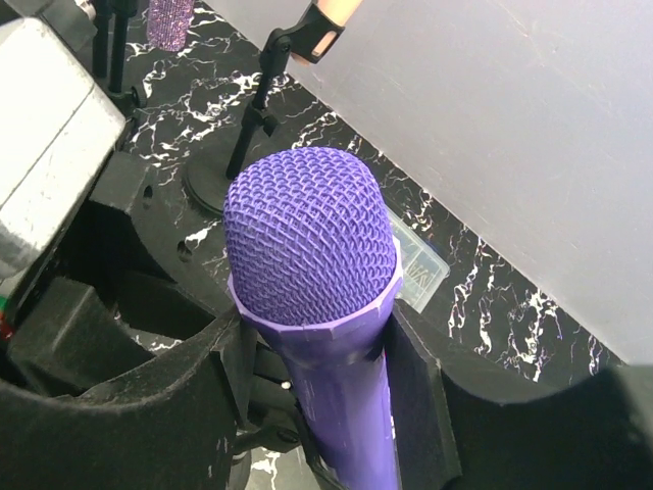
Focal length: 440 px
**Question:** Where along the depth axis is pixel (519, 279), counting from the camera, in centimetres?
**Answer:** 76.1 centimetres

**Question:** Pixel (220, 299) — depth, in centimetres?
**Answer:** 18.6 centimetres

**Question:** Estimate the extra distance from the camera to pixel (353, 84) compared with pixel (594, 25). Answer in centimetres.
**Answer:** 19.7 centimetres

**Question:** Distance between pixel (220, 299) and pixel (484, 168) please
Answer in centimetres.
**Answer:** 60.8 centimetres

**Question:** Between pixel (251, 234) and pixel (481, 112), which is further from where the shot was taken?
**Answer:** pixel (481, 112)

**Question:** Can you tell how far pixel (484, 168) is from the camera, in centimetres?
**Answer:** 69.9 centimetres

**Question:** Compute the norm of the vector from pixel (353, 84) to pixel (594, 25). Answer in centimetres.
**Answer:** 33.9 centimetres

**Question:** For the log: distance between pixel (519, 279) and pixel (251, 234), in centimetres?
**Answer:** 74.6 centimetres

